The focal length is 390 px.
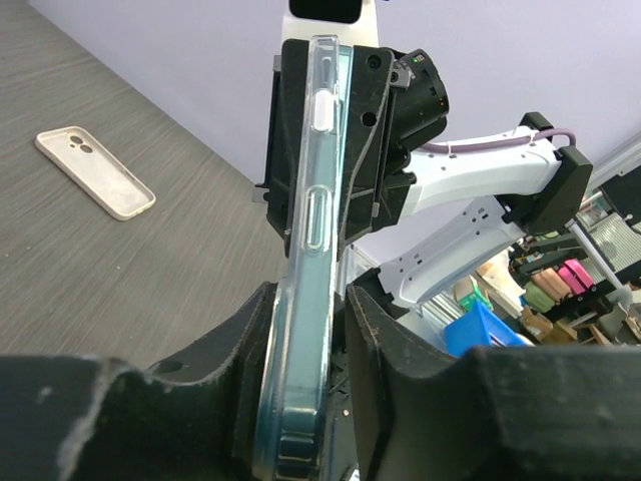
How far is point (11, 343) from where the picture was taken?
0.34 metres

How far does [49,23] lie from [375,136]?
73.5 cm

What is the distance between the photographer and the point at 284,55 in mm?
206

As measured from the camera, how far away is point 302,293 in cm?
8.5

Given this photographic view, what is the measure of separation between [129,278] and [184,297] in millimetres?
71

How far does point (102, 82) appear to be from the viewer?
2.181ft

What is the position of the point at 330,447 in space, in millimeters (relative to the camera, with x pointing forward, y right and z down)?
(513, 11, 268)

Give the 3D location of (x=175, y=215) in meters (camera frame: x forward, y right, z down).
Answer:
(0.589, -0.218, -0.040)

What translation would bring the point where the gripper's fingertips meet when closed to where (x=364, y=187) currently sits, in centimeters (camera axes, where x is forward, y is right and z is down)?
(7.6, 2.8, -4.9)

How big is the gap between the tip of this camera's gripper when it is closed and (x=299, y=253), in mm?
61

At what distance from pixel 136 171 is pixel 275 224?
1.498 feet

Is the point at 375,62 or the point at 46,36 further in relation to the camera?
the point at 46,36

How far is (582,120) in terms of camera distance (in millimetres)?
722

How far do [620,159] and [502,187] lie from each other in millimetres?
499

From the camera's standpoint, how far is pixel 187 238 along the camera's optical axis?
0.57m

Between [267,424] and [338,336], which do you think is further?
[338,336]

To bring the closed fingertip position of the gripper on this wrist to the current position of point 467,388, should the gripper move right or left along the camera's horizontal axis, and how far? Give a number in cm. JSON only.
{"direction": "right", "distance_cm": 1.7}

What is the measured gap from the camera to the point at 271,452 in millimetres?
78

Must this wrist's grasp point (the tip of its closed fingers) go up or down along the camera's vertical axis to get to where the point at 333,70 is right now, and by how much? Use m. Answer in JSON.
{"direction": "up", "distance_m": 0.074}

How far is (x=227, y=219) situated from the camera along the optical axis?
0.67 metres

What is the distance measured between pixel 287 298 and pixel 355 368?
36 mm

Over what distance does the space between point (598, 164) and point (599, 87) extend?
0.15 meters

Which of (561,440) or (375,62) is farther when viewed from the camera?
(375,62)

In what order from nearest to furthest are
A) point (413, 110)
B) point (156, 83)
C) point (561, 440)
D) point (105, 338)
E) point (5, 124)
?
point (561, 440)
point (413, 110)
point (105, 338)
point (5, 124)
point (156, 83)

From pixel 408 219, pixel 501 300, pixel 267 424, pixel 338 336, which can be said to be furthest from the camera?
pixel 501 300

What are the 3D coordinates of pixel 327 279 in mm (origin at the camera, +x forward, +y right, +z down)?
(88, 1, 8)

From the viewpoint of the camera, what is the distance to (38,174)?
46.9 cm
